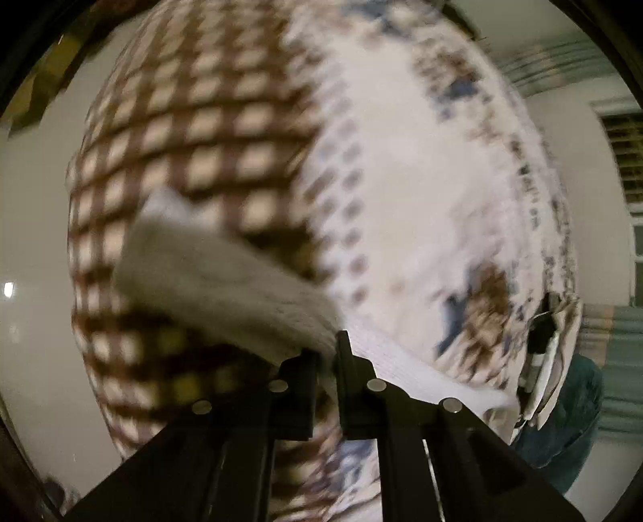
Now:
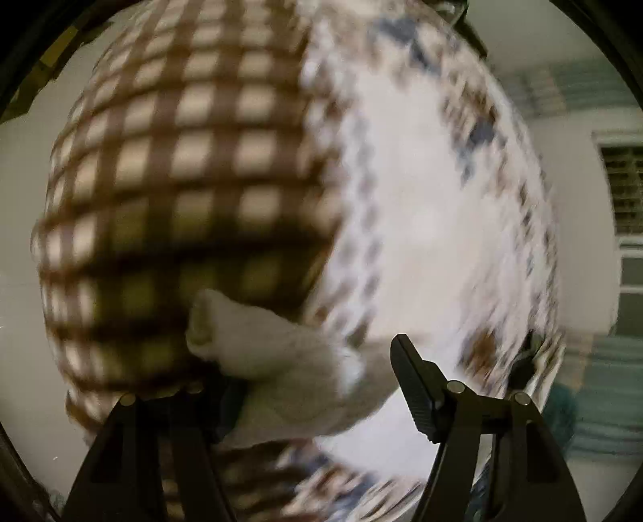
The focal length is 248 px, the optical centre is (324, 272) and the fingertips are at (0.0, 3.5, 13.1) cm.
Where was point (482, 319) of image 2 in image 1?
[485, 252]
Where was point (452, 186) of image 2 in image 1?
[429, 122]
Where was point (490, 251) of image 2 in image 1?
[483, 187]
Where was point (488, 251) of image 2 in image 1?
[481, 187]
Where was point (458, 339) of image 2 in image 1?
[460, 262]
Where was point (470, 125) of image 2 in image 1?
[448, 80]
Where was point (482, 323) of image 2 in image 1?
[487, 258]
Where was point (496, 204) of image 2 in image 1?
[484, 150]
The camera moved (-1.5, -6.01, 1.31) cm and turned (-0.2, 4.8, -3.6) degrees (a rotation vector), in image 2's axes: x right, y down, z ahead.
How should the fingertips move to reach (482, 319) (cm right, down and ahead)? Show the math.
Same point in image 1: (485, 252)
Lens distortion: too large to triangulate
Estimated depth: about 21.8 cm
Right of the camera: about 16.4 cm
Down from the camera: about 4.9 cm
Offset = (right, down, depth) - fingertips = (16.4, 4.9, 21.8) - (0.0, 3.5, 13.1) = (16.4, 1.4, 8.7) cm
Is that point where the fingertips would close? no
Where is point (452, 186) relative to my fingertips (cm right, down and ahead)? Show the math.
Same point in image 1: (429, 122)
Lens distortion: too large to triangulate
Estimated depth: about 17.3 cm
Right of the camera: about 10.3 cm
Down from the camera: about -6.9 cm
Offset = (right, down, depth) - fingertips = (10.3, -6.9, 17.3) - (0.0, 3.5, 13.1) = (10.3, -10.4, 4.2) cm
Is that point where the fingertips would close? no
